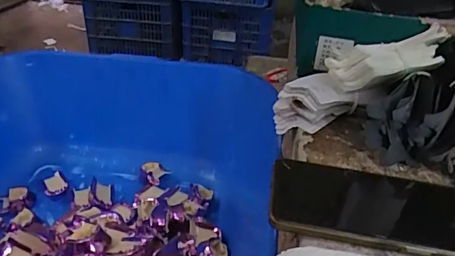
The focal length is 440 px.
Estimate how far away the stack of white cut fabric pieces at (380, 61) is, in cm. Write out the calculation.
Opposite edges: (327, 73), (451, 35)
Actual size ≈ 13.7 cm
Size in the image = sqrt((451 - 327)^2 + (73 - 35)^2) = 130 px
Distance from the camera = focal length * actual size / size in the image = 440 * 13.7 / 130 = 46.4 cm
